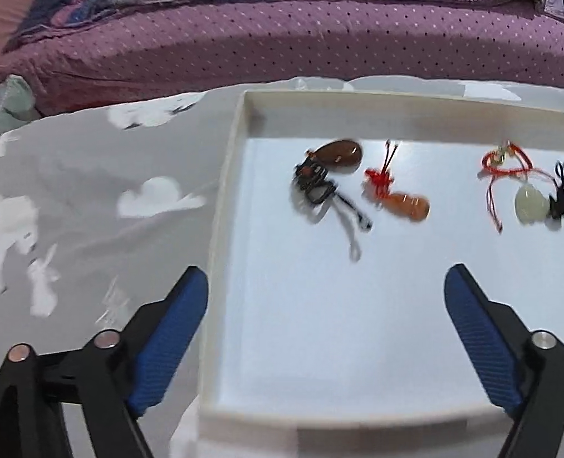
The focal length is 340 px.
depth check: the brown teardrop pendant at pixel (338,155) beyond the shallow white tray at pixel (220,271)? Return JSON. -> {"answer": true}
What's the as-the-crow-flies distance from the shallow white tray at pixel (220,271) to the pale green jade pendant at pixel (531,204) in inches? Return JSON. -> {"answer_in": 9.8}
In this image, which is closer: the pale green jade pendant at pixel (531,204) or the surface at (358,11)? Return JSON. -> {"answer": "pale green jade pendant at pixel (531,204)"}
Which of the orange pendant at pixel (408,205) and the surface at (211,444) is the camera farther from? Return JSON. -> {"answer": "orange pendant at pixel (408,205)"}
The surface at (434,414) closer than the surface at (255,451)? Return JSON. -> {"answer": true}
